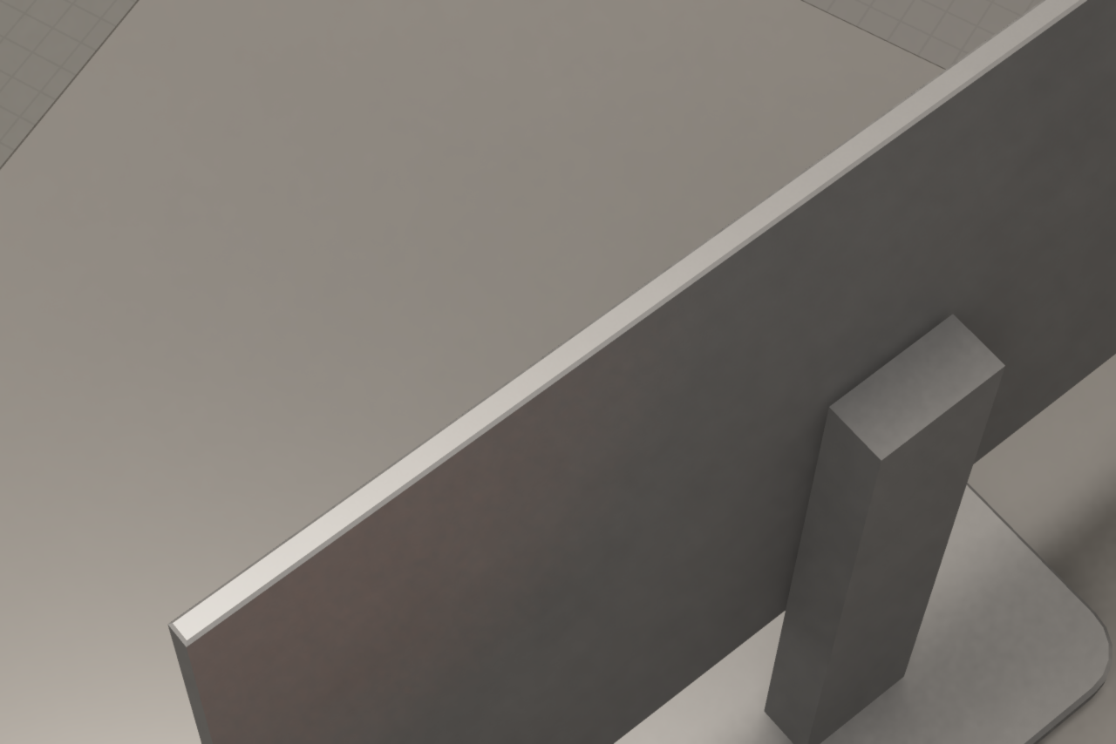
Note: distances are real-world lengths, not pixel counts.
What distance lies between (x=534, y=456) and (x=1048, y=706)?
0.448m

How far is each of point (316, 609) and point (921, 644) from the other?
473 mm

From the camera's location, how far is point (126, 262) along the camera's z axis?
4.081 feet

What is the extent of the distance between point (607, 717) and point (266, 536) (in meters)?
0.242

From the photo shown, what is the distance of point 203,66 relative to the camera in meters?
1.294

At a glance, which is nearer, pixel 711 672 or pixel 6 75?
pixel 711 672

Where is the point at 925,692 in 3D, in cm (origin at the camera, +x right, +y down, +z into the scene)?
(15.1, 13.2, 114.0)

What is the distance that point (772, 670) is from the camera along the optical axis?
1.144 meters

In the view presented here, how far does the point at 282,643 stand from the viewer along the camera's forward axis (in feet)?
2.406

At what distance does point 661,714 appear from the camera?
113.4cm

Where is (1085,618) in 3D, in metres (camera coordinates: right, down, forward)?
(0.220, 0.103, 1.157)

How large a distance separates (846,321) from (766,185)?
42.1 cm

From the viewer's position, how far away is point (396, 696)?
824 millimetres

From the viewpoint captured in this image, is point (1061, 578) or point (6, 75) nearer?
point (1061, 578)

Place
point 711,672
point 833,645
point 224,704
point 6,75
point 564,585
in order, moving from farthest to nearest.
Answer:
1. point 6,75
2. point 711,672
3. point 833,645
4. point 564,585
5. point 224,704

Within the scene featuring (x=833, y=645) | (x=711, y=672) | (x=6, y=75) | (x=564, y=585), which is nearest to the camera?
(x=564, y=585)

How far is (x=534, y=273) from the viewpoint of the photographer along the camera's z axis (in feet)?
4.081

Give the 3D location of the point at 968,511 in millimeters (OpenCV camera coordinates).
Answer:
(174, 59, 1179)

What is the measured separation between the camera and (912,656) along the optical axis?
3.766 ft

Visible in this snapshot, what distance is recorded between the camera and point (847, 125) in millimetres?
1283

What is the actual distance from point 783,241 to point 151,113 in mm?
579

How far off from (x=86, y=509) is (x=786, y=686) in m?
0.313
